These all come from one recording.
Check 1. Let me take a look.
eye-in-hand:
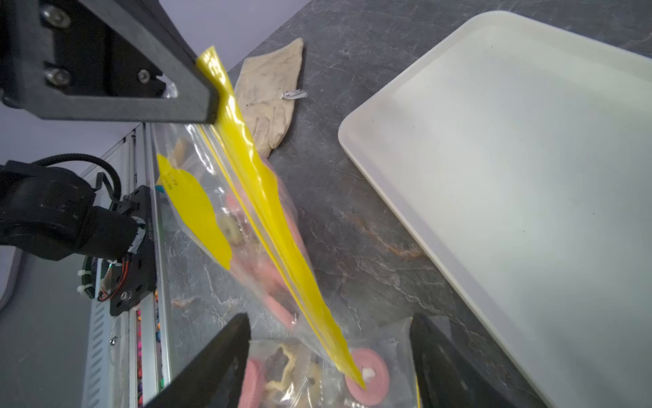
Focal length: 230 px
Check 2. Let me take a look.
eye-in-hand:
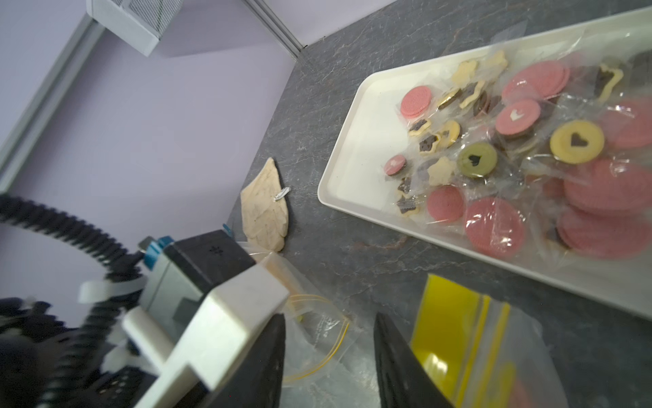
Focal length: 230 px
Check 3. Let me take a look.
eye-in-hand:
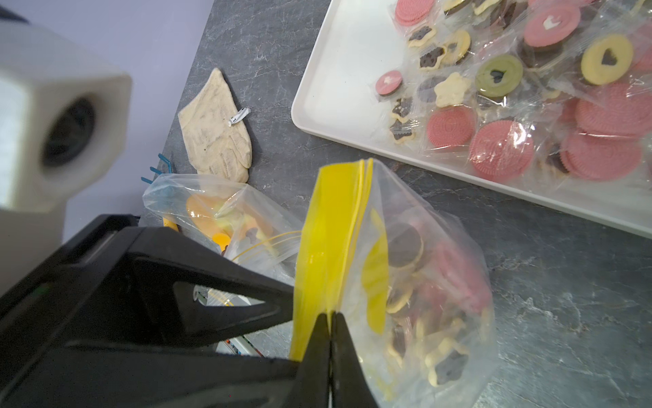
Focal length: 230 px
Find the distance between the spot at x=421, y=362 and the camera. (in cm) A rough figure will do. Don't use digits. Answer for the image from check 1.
Eight centimetres.

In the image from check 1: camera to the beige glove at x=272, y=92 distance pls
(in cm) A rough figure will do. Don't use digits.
Thirty-eight centimetres.

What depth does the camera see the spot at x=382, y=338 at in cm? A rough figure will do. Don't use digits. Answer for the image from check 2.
Eight centimetres.

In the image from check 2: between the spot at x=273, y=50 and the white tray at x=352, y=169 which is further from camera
The spot at x=273, y=50.

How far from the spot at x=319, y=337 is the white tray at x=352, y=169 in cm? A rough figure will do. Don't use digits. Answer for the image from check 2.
Twenty-three centimetres.

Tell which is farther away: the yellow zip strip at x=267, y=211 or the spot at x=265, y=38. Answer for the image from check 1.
The spot at x=265, y=38.

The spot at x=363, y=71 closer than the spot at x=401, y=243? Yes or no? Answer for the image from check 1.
No.

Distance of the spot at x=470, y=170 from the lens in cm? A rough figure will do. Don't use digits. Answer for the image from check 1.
Twenty-one centimetres.

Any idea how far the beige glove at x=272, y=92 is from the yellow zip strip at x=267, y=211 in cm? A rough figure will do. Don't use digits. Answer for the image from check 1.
Thirty-four centimetres.

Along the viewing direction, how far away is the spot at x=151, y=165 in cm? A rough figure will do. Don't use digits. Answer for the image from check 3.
Fifty-one centimetres.

